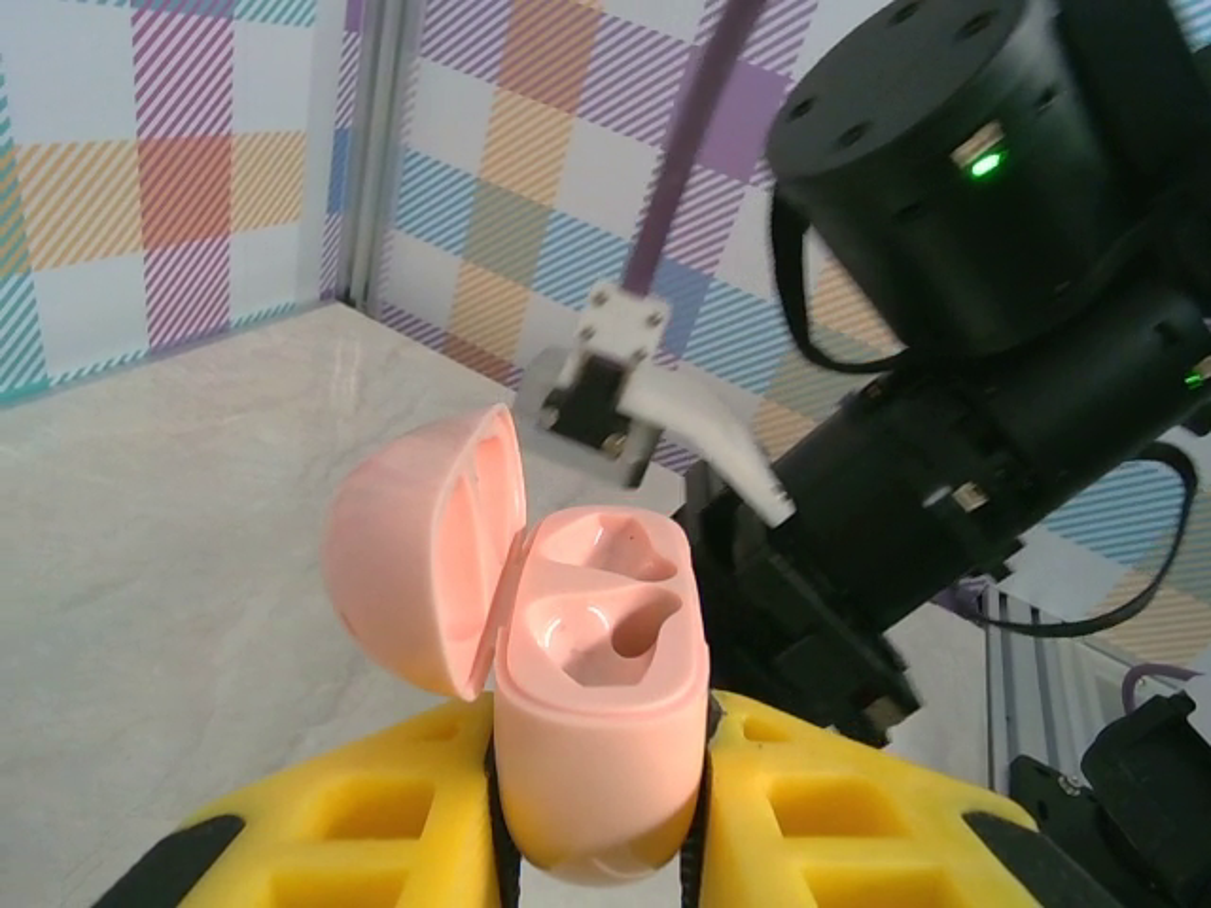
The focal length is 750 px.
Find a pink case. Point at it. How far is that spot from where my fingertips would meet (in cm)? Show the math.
Where the fingertips would meet: pixel (601, 737), depth ≈ 9.3 cm
Pink case: pixel (602, 748), depth ≈ 6.2 cm
Forward = object depth − fingertip depth = 6.2 − 9.3 = -3.1 cm
Right of the fingertips ≈ 0.0 cm
Down from the fingertips ≈ -1.1 cm
Straight-line distance = √(forward² + right² + down²) = √((-3.1)² + 0.0² + (-1.1)²) = 3.3 cm
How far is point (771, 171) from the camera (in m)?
0.16
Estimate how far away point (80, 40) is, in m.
0.49
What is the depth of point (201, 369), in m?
0.62
